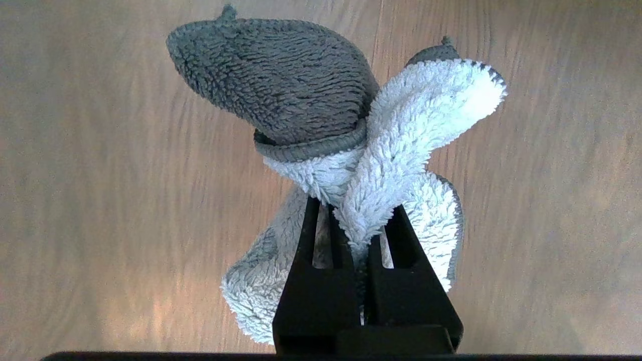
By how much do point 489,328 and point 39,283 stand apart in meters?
0.504

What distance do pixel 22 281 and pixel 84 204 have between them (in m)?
0.102

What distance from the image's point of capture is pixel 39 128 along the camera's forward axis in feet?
0.848

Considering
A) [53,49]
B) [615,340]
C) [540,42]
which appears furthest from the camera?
[615,340]

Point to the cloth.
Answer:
[361, 150]

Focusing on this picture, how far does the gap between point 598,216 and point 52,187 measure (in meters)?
0.573

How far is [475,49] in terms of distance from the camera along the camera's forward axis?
0.300 metres

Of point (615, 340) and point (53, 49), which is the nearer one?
point (53, 49)

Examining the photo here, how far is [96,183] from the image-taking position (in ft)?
0.921

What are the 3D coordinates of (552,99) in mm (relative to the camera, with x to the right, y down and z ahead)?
(236, -88, 328)

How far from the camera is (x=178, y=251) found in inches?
12.40

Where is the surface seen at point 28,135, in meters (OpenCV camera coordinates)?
(-0.235, -0.040, 0.259)

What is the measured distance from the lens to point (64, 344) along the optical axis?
334 millimetres

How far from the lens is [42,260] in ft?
0.974

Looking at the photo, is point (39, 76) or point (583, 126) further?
point (583, 126)

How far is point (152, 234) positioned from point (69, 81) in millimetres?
143

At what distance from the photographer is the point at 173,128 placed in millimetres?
276

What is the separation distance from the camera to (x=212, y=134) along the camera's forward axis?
0.283m
